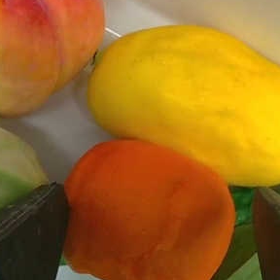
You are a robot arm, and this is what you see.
Relative to the camera, the yellow mango at (215,102) sits at a depth of 0.17 m.
Relative to the camera, the point at (244,16) sits at a depth of 0.17 m.
Relative to the camera, the point at (35,118) sits at a depth of 0.21 m.
Relative to the camera, the point at (206,100) sits at a depth of 0.17 m.
Relative to the camera, the point at (158,160) sits at a depth of 0.16 m.
Relative to the camera, the point at (234,90) sits at a depth of 0.17 m.
The camera is separated from the point at (109,11) by 0.18 m.
The point at (131,8) sits 0.18 m from the camera.
